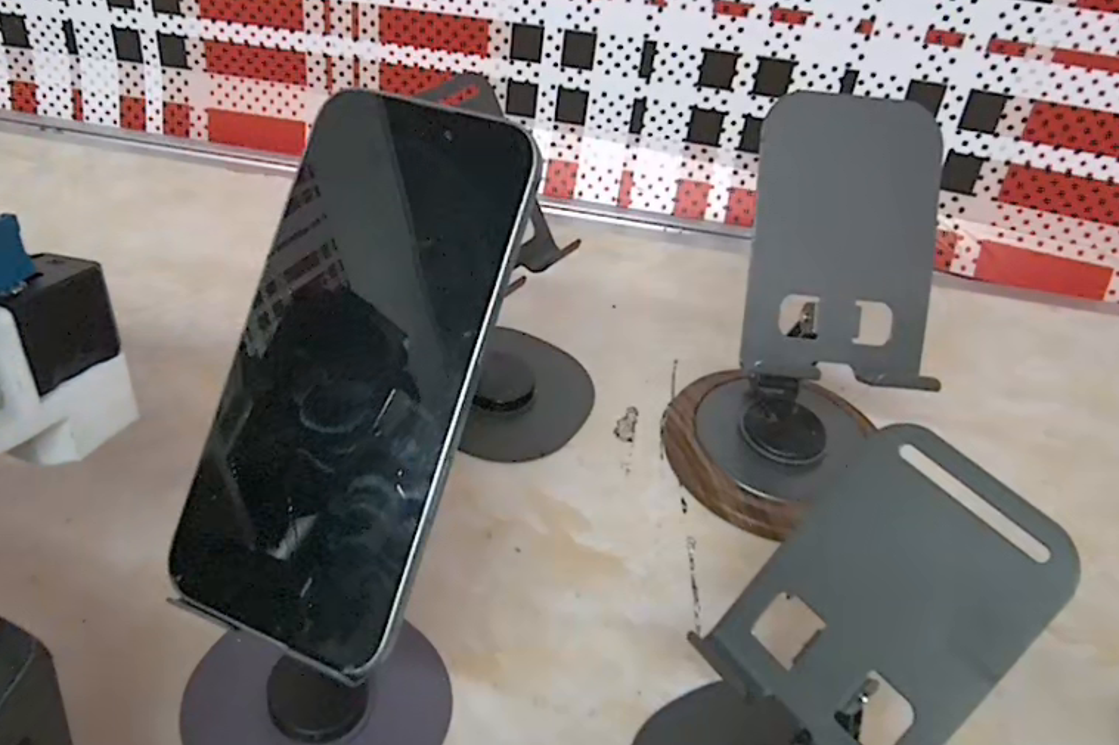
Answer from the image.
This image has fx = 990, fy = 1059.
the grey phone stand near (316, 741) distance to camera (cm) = 31
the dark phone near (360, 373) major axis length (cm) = 15
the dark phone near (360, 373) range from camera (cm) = 27
